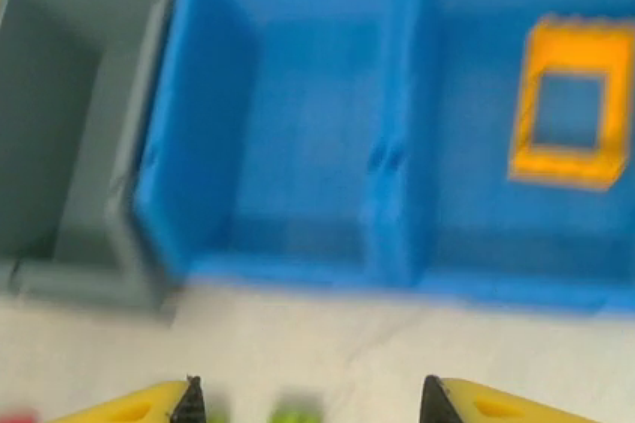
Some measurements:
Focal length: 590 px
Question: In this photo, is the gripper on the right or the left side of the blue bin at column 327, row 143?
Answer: Left.

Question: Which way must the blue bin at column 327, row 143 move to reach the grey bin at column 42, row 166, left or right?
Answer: Left.

